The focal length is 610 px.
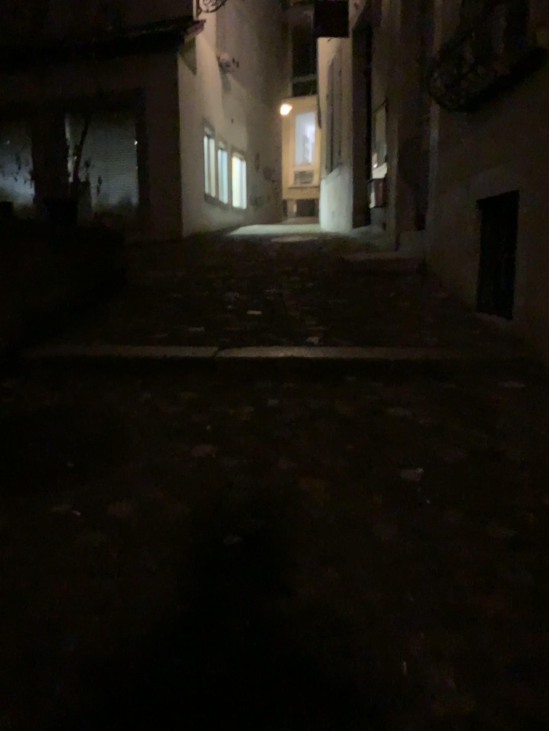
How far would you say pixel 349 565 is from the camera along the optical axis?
72.8 inches

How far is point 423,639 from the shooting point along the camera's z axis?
1.58 meters

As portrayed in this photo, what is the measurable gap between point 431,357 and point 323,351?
58 centimetres

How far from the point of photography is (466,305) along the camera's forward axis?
4.28 metres

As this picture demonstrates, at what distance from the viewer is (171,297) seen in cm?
453

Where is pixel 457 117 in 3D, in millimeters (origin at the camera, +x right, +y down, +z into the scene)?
(1322, -1728, 4414)

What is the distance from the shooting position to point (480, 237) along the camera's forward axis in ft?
13.6

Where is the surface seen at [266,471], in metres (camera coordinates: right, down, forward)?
(-0.03, 0.43, 2.32)

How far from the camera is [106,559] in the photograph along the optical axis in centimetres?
184

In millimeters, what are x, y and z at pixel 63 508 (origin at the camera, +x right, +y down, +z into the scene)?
(-710, 510, 2076)

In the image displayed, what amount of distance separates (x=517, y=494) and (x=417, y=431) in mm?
529

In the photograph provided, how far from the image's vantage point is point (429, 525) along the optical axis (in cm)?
201

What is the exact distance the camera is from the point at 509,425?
2.62 m

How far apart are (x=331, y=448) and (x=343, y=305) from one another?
1.97 meters

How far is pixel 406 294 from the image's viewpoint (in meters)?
4.59

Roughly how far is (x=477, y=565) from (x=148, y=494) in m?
1.11

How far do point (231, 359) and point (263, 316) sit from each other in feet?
2.64
